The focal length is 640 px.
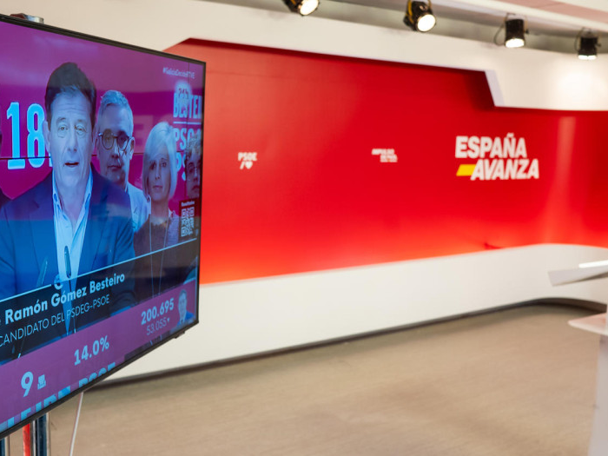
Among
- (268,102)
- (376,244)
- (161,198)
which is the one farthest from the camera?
(376,244)

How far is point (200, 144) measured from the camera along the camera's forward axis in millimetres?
2685

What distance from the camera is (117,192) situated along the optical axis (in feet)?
6.87

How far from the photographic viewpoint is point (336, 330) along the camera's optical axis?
5.31m

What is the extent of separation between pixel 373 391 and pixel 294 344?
88 cm

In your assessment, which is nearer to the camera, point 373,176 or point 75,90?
point 75,90

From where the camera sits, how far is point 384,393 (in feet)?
14.4

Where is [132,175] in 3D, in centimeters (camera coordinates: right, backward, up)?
(-58, -218, 18)

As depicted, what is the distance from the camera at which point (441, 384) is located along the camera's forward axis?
181 inches

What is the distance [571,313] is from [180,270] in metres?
5.20

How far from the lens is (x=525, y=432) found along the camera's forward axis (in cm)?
389

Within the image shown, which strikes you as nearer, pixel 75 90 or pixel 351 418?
pixel 75 90

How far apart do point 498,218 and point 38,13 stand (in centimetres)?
471

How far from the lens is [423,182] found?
19.5ft

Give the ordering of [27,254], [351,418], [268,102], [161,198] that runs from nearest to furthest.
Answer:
[27,254] < [161,198] < [351,418] < [268,102]

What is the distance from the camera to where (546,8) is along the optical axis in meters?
5.22

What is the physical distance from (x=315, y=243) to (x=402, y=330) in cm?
126

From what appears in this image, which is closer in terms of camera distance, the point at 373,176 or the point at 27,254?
the point at 27,254

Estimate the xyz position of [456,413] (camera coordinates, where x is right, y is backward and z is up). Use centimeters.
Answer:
(97, -412, -118)

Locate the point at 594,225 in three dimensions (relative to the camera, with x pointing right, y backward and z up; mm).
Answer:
(3114, -6950, 28)

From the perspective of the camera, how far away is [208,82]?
177 inches

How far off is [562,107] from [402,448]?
4.22 m

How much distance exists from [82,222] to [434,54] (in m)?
4.17
